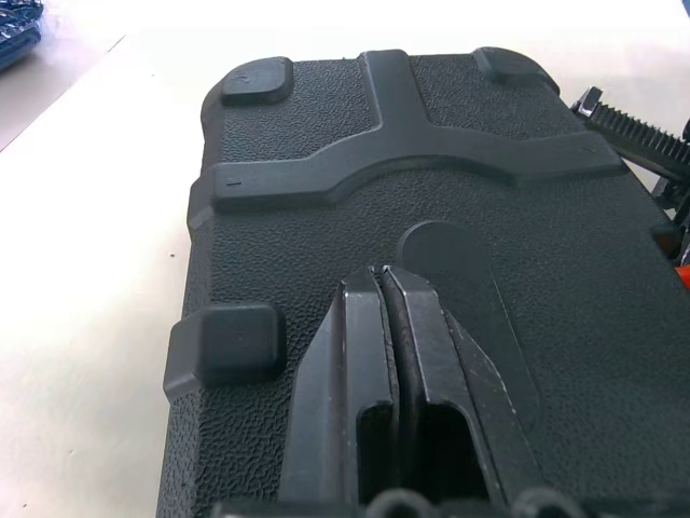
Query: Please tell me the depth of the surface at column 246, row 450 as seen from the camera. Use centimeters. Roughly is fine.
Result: 8
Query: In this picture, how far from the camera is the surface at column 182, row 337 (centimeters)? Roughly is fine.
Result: 9
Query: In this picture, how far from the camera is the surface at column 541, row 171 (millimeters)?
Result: 122
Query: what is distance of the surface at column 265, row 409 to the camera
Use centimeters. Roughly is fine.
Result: 9
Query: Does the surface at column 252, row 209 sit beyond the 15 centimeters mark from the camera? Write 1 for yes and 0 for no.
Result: 0
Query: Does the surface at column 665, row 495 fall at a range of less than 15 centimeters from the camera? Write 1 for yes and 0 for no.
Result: 1
